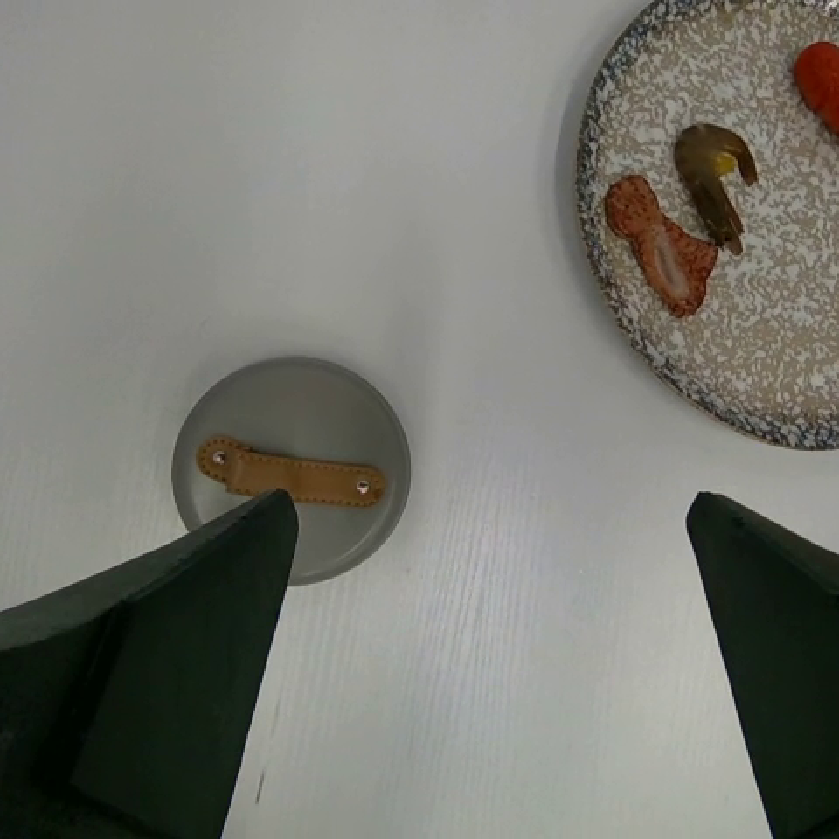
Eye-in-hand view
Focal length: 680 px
If the wrist camera were aimed at the grey disc, which way should it pan to aim at the red sausage, left or right?
Answer: right
If a pointer landed on the red sausage when it was meant for the grey disc, which direction would correct it, right or left?
Answer: left
Suppose the image is rotated 180 degrees. Which of the grey disc or the red sausage would end up nearer the bottom edge?
Answer: the red sausage
